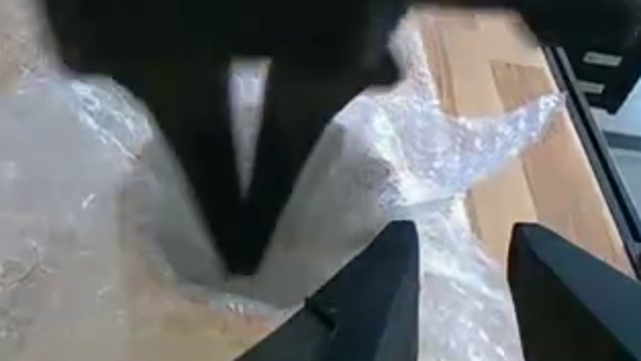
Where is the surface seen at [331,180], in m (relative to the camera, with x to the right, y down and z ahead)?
(0.004, 0.000, 0.194)

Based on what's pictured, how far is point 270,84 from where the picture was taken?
0.519 ft

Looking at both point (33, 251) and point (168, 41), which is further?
point (33, 251)

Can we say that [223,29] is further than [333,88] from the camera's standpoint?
No

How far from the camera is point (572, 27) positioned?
0.466 ft

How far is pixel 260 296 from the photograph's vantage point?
20.4 centimetres

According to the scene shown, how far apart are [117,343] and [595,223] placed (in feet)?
0.846

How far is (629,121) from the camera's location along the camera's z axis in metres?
1.774

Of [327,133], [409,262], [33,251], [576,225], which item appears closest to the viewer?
[409,262]

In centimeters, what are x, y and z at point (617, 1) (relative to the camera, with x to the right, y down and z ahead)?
(6.6, -4.0, 13.9)

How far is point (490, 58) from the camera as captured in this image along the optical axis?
47.2 cm

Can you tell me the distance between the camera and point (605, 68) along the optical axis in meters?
0.716

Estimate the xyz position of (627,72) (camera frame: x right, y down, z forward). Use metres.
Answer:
(0.354, -0.125, 0.718)

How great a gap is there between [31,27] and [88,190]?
5.83 inches

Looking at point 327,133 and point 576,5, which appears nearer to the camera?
point 576,5

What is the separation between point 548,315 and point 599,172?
0.347 metres

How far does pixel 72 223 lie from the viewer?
301 mm

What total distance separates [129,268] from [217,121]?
0.146 m

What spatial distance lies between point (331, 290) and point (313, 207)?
4.47 inches

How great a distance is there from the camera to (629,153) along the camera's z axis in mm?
1663

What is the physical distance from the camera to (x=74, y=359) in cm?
27.0

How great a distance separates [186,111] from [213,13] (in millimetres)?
65

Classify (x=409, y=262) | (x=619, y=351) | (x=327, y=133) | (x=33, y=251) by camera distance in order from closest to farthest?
(x=619, y=351), (x=409, y=262), (x=327, y=133), (x=33, y=251)
